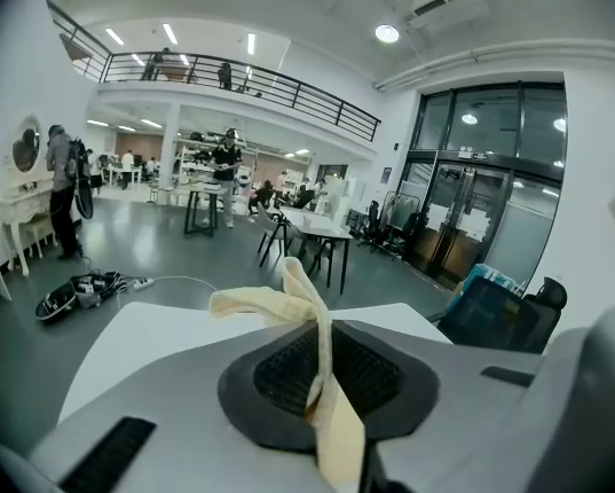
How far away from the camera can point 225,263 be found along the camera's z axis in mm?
2142

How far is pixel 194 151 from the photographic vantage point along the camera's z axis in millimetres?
3401

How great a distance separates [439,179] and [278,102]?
4.227 meters

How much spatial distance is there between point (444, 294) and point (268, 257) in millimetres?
3232

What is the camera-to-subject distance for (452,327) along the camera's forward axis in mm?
825

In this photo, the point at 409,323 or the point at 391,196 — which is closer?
the point at 409,323

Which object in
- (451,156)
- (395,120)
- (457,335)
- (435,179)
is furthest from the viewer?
(395,120)

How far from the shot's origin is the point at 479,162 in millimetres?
2184

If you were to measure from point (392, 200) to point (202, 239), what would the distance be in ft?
13.752

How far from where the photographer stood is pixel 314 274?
2.446 metres

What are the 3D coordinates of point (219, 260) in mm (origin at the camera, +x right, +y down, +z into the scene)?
(-1141, 193, 2152)

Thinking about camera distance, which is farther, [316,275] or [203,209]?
[203,209]

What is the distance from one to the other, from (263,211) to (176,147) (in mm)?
3559

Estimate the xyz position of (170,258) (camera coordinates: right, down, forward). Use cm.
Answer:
(-169.1, 16.7, 187.0)

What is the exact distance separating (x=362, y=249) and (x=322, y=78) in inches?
192.73

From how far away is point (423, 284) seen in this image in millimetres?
2848

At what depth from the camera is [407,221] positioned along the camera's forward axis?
3.418 m

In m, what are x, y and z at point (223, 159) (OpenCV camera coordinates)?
(-1.582, -1.582, 2.879)

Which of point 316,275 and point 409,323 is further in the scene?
point 316,275

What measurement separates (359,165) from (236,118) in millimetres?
4218

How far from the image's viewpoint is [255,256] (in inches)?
99.00

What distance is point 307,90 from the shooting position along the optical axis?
3548 millimetres

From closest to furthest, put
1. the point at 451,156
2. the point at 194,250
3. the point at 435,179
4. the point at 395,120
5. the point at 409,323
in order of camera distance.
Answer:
the point at 409,323, the point at 194,250, the point at 451,156, the point at 435,179, the point at 395,120
